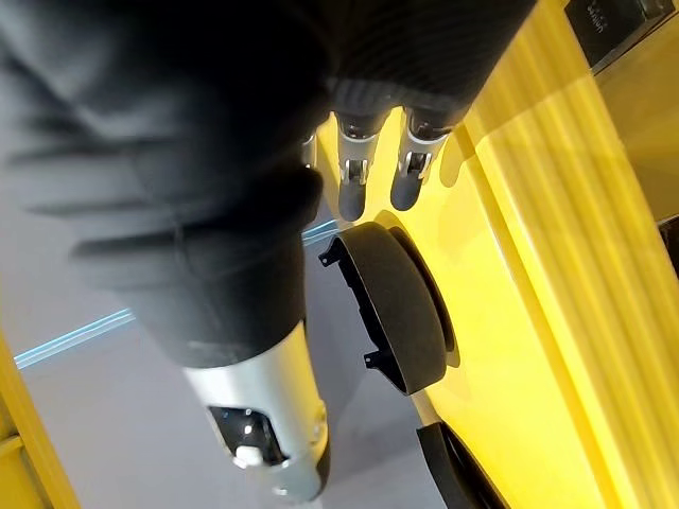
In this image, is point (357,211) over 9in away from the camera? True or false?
false
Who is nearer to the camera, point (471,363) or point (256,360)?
point (256,360)
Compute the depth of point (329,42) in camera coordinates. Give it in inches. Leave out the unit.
2.0
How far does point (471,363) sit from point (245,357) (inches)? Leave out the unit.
8.8
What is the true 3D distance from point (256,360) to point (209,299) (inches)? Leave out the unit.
1.0
